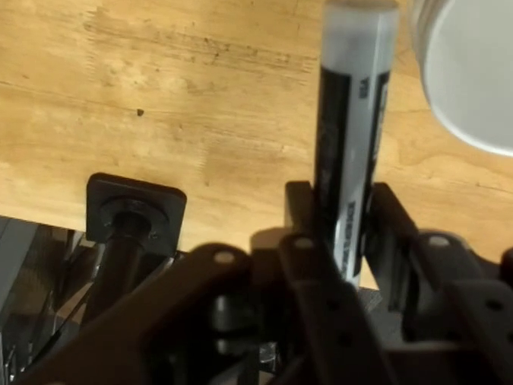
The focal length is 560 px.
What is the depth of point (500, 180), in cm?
38.7
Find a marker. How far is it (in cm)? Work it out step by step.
Position in the image: (354, 118)
Endpoints: (317, 136), (379, 142)
Size in the image = sqrt((379 - 317)**2 + (142 - 136)**2) = 62 px
Actual size ~ 1.5 cm
Distance from the camera = focal length * actual size / size in the image = 560 * 1.5 / 62 = 13.5 cm
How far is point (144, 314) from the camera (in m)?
0.101
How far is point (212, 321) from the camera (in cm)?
11.6
